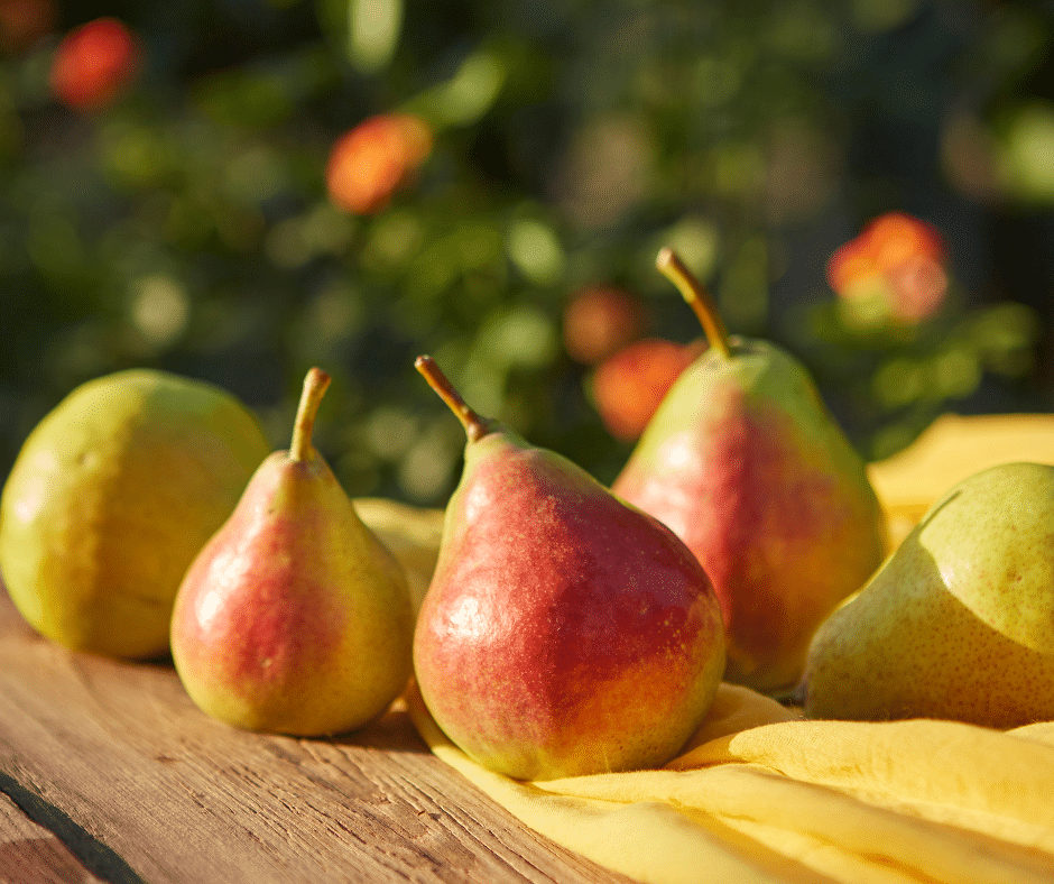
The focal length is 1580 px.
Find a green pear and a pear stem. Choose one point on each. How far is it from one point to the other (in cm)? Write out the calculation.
Green pear: pixel (756, 495), depth ≈ 39.1 cm
Pear stem: pixel (695, 298), depth ≈ 41.4 cm
Gap across the image ≈ 5.2 cm
Depth gap = 41.4 − 39.1 = 2.3 cm
Straight-line distance = √(gap across the image² + depth gap²) = √(5.2² + 2.3²) = 5.7 cm
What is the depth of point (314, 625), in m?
0.358
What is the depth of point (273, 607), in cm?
35.8
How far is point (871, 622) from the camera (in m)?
0.354
